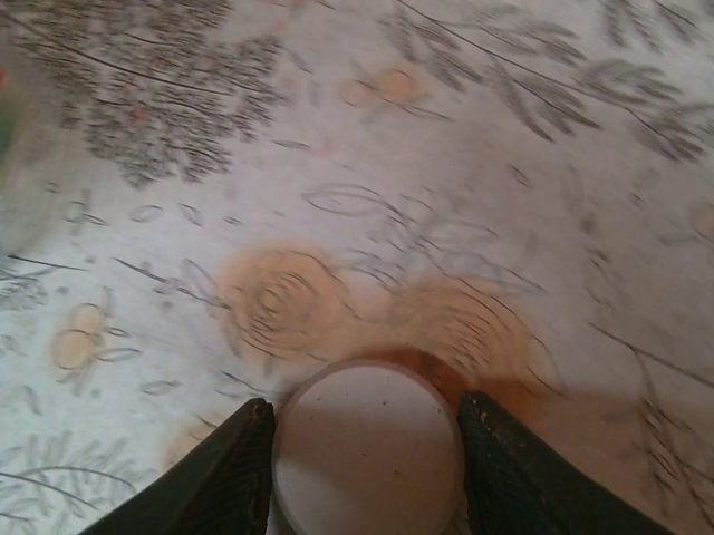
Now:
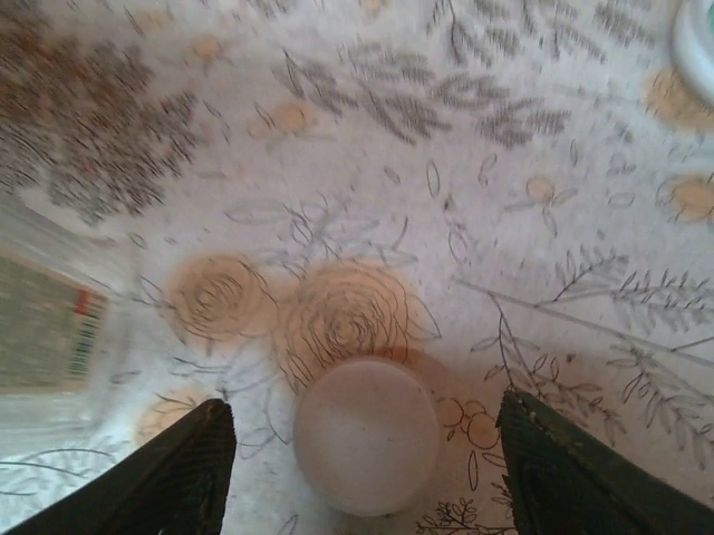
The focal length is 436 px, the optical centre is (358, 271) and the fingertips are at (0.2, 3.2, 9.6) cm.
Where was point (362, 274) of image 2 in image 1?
[471, 300]
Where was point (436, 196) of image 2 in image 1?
[575, 213]
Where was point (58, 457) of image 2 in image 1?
[66, 477]
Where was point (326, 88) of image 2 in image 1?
[444, 54]
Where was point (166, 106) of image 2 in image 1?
[244, 49]
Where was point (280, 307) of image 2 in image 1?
[363, 327]
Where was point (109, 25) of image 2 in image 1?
out of view
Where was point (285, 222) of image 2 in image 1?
[378, 218]
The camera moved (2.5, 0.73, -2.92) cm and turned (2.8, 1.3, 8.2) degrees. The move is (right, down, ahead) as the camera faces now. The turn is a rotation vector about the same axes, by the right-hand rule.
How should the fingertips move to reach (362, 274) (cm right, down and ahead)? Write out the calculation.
Match in image 1: (471, 300)
Lens distortion: small
Corrected for the turn = (471, 300) rotated by (-2.8, -1.3, -8.2) degrees = (465, 305)
Parallax in x = 465 - 362 = 103 px
Pixels from centre = 465 - 358 = 107 px
Depth = (focal length * move right - pixels from centre * move ahead) / parallax = (436 * 2.5 - 107 * (-2.92)) / 103 = (1090 - (-312.44)) / 103 = 1402.44 / 103 = 13.6 cm
Right of the camera = (x - centre x) * depth / focal length = (362 - 358) * 13.6 / 436 = 0.1 cm
Down from the camera = (y - centre y) * depth / focal length = (274 - 271) * 13.6 / 436 = 0.1 cm
From the fingertips = (right, down, depth) - fingertips = (0.1, 0.1, 13.6) - (0.2, 3.2, 9.6) = (-0.1, -3.1, 4.0) cm
If I closed now, would that point be between the fingertips? no
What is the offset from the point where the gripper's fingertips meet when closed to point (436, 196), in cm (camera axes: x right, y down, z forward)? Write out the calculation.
Match in image 1: (575, 213)
Lens distortion: small
Corrected for the turn = (575, 213) rotated by (-2.8, -1.3, -8.2) degrees = (553, 206)
Parallax in x = 553 - 436 = 117 px
Pixels from centre = 553 - 358 = 195 px
Depth = (focal length * move right - pixels from centre * move ahead) / parallax = (436 * 2.5 - 195 * (-2.92)) / 117 = (1090 - (-569.4)) / 117 = 1659.4 / 117 = 14.2 cm
Right of the camera = (x - centre x) * depth / focal length = (436 - 358) * 14.2 / 436 = 2.5 cm
Down from the camera = (y - centre y) * depth / focal length = (196 - 271) * 14.2 / 436 = -2.4 cm
From the fingertips = (right, down, depth) - fingertips = (2.5, -2.4, 14.2) - (0.2, 3.2, 9.6) = (2.3, -5.6, 4.6) cm
If I closed now, would that point be between the fingertips? no
